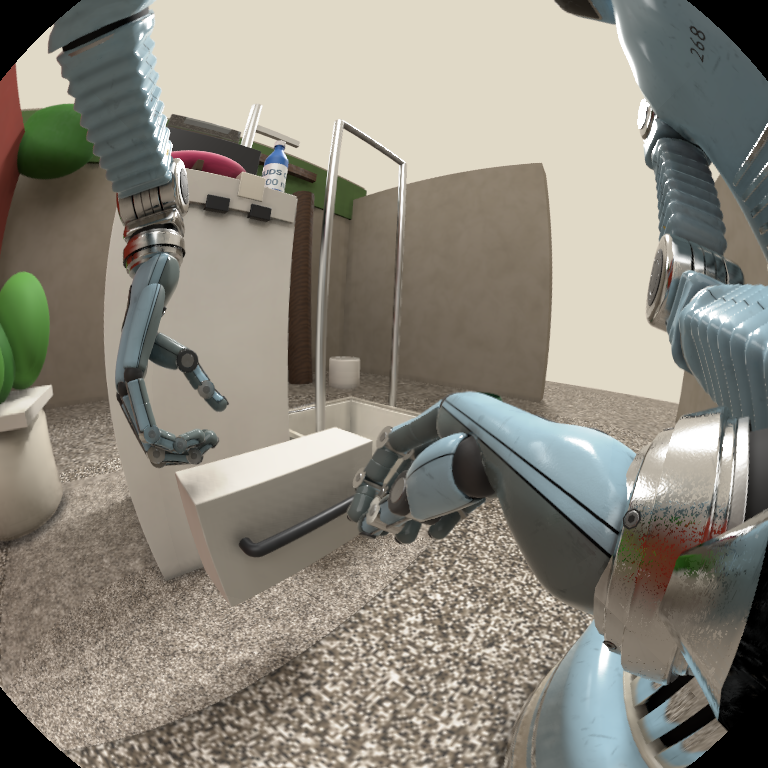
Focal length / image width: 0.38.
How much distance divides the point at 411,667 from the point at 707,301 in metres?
0.607

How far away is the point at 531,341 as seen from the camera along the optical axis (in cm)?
235.6

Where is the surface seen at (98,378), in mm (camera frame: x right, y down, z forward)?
(-2290, -44, 1575)

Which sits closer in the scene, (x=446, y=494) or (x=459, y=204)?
(x=446, y=494)

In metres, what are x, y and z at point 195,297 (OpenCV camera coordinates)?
(-0.350, -0.161, 0.455)

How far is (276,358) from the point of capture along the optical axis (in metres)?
0.626

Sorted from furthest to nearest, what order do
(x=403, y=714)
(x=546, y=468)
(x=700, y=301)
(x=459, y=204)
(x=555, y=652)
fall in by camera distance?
(x=459, y=204) → (x=555, y=652) → (x=403, y=714) → (x=700, y=301) → (x=546, y=468)

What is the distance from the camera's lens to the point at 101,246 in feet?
4.522

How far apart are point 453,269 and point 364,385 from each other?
4.745 feet

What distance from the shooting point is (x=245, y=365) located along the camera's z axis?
0.567 metres

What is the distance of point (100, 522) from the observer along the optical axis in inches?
20.02

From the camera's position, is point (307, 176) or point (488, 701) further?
point (307, 176)

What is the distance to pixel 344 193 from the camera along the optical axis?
3246 mm

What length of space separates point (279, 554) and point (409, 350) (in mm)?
2943

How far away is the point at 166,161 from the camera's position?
154mm

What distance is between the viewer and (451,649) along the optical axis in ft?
1.224

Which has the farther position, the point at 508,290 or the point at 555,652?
the point at 508,290

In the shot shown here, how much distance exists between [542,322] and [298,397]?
213.2 cm

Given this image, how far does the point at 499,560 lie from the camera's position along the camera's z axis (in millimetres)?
614

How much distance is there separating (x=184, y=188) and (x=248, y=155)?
72.6 cm

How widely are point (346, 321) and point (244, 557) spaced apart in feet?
11.754

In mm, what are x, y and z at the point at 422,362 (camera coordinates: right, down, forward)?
(405, -226, 3081)

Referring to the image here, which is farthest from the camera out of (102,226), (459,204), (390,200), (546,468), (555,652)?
(390,200)
